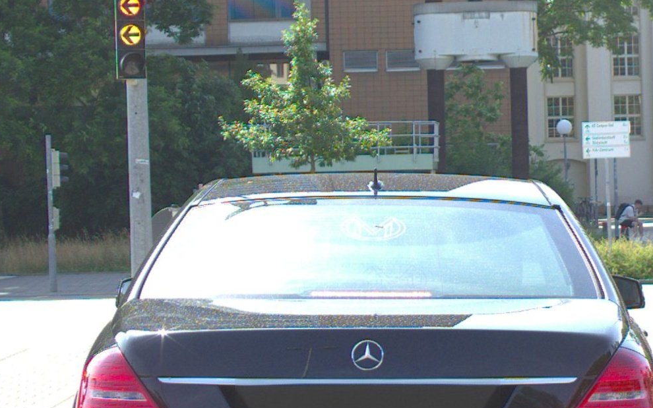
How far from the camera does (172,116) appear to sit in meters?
61.0

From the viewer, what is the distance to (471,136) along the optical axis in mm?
70956

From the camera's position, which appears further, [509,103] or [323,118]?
[509,103]

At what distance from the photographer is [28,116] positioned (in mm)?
59372

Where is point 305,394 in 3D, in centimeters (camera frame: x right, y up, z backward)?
(-6, -51, -607)

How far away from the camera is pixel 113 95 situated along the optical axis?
209 feet

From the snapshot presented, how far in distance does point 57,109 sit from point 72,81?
2.93 feet

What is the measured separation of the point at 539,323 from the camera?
6.08 metres

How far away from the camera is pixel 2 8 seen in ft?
201

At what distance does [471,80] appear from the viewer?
7417 cm

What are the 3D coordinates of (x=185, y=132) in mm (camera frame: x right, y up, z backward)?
(-3848, 1956, -62156)

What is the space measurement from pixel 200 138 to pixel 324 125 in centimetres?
1423

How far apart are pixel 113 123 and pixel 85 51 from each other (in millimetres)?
2041

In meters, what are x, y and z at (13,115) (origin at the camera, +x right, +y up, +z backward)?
(-8.05, 2.26, -58.72)

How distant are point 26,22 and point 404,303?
5455cm

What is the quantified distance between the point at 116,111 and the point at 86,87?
3.57 metres

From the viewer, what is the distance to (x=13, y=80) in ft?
192

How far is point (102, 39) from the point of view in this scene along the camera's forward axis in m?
60.1

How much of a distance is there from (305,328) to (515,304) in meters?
0.77
